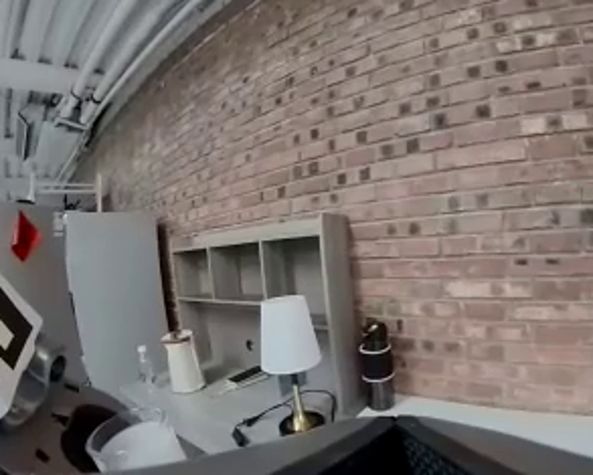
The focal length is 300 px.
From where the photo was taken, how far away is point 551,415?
50.9 centimetres

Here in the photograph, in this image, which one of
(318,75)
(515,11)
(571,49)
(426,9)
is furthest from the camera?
(318,75)

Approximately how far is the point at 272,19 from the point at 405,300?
49.53 inches

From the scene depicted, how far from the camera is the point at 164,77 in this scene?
1922mm

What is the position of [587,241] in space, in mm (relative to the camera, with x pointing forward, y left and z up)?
(483, -640, 8)

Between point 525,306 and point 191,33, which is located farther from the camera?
point 191,33

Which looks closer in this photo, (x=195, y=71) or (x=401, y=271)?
(x=401, y=271)

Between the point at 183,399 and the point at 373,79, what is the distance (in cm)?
126.4

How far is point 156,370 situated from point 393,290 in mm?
1475

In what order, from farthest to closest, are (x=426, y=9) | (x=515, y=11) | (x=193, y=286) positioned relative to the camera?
1. (x=193, y=286)
2. (x=426, y=9)
3. (x=515, y=11)

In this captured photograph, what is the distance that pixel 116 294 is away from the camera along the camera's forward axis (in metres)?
1.581

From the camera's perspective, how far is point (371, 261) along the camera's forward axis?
89.6 cm

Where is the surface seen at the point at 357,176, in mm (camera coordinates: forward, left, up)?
(926, -179, 189)

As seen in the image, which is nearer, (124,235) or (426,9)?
(426,9)

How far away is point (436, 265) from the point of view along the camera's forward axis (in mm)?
753

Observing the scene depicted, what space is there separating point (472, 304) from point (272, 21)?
1344 mm

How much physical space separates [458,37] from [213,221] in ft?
4.015

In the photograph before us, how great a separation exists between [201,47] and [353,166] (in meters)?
1.274

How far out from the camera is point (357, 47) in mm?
924

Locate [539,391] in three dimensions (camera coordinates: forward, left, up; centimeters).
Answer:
(54.5, -59.2, -39.1)

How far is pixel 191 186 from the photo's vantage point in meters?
1.634

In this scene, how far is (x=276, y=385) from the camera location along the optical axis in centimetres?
107.9

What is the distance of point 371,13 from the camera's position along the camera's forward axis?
0.887 m
